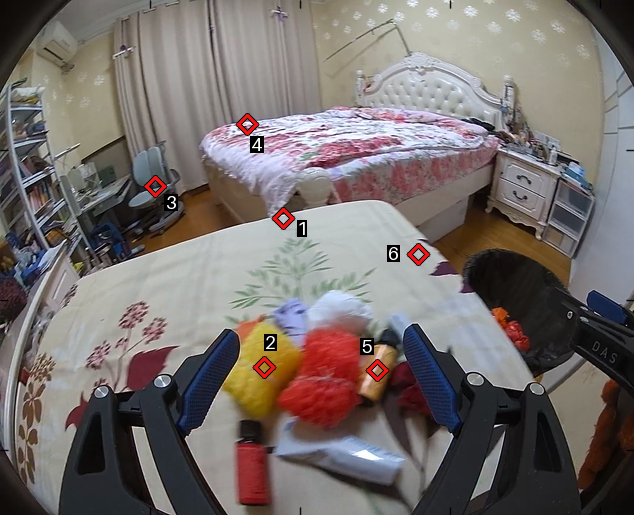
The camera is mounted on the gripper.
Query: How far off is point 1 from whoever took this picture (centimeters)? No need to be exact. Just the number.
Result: 43
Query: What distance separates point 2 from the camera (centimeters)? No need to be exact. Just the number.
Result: 16
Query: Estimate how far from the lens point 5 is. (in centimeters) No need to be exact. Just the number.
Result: 17
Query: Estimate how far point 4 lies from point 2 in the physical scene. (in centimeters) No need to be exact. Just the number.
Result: 217
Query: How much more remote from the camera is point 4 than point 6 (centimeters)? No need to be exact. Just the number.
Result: 147
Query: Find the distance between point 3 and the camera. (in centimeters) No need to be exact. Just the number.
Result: 196
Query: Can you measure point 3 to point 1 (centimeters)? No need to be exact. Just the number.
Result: 232
